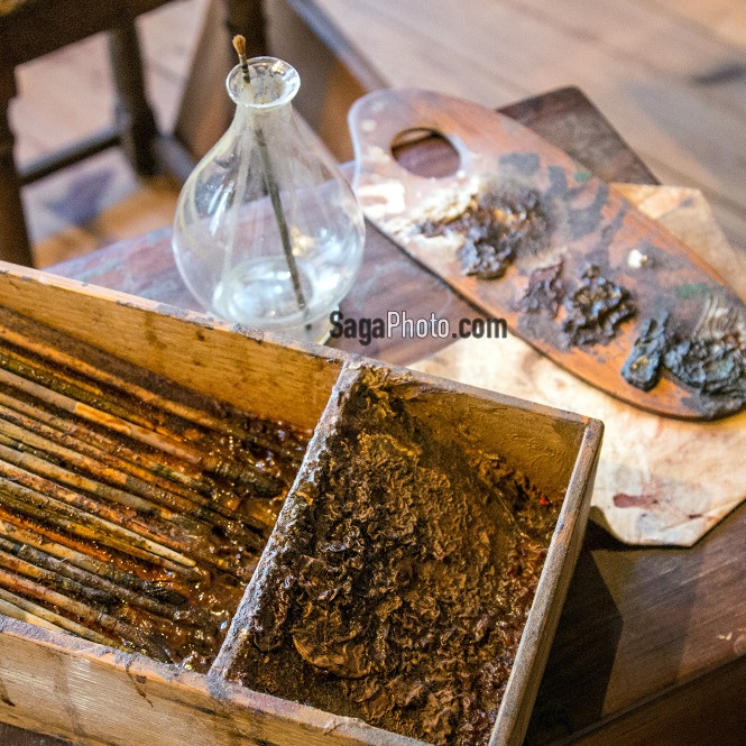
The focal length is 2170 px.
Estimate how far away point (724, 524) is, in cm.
122.0
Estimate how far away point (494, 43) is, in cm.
218.5
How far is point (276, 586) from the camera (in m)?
1.094
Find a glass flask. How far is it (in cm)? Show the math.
Location: (267, 213)
Opposite edges: (257, 56), (276, 330)
Apparent span = sqrt((276 - 257)^2 + (330 - 56)^2) = 275 px
Actual span ≈ 15.9 cm
Depth = focal length * actual span / apparent span = 2170 * 15.9 / 275 = 125.5 cm
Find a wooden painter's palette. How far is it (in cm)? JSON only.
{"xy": [559, 256], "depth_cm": 132.6}
